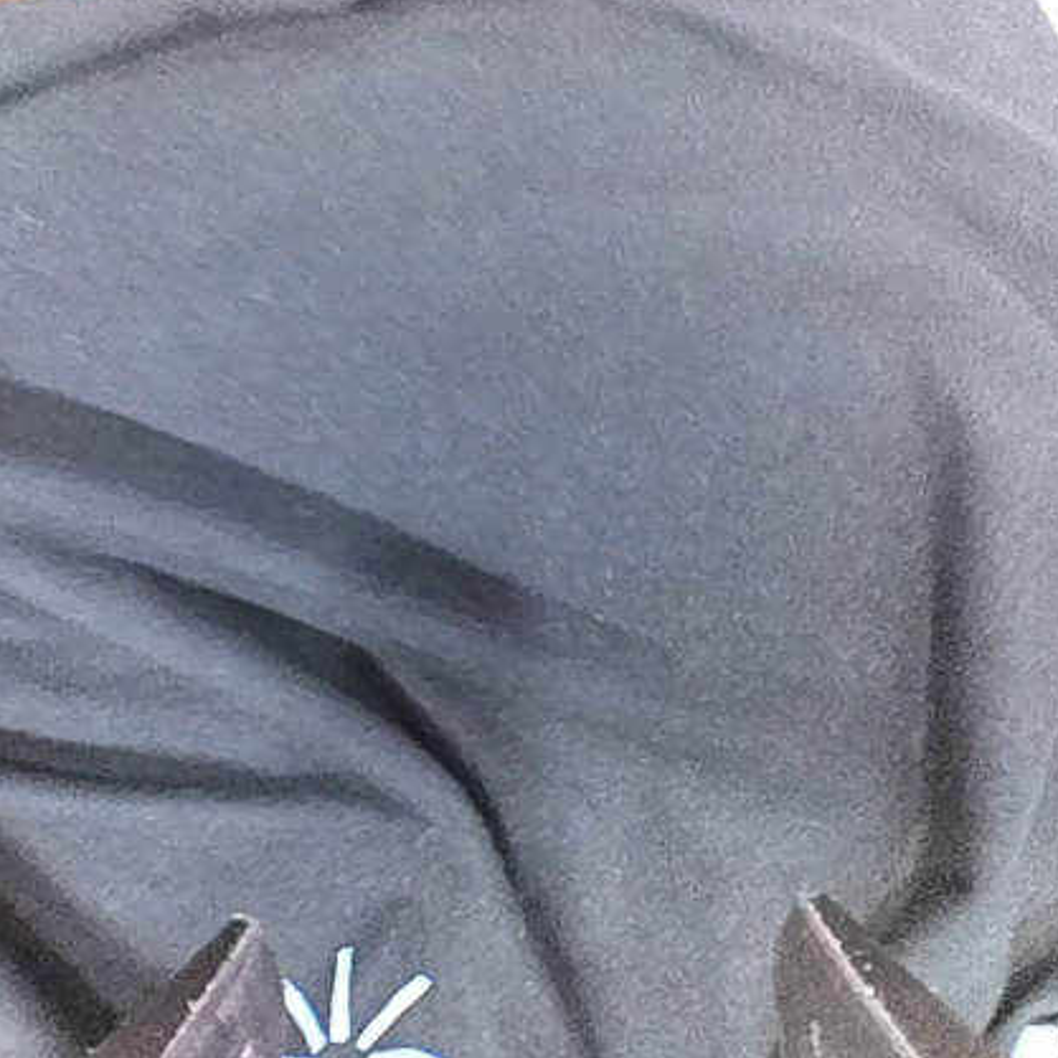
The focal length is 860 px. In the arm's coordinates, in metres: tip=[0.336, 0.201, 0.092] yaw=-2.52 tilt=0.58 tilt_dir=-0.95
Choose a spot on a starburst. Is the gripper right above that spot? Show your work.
Starburst: pixel (348, 1046)
Spot straight below the gripper: (527, 816)
Error right in the image ~ -0.040 m
Error up in the image ~ -0.054 m
Image right, in the arm's axes = (cos(yaw), sin(yaw)) = (cos(-2.52), sin(-2.52)) = (-0.813, -0.582)
Image up, in the arm's axes = (-sin(yaw), cos(yaw)) = (0.582, -0.813)
Move = error right * image right + error up * image up = -0.040 * (-0.813, -0.582) + (-0.054) * (0.582, -0.813) = (0.001, 0.067) m
New position = tip + move = (0.336, 0.201) + (0.001, 0.067) = (0.337, 0.268) m
Length of the move = sqrt(0.001**2 + 0.067**2) = 0.067 m
Lined up (within 0.02 m)? 0.067 >= 0.02, so no
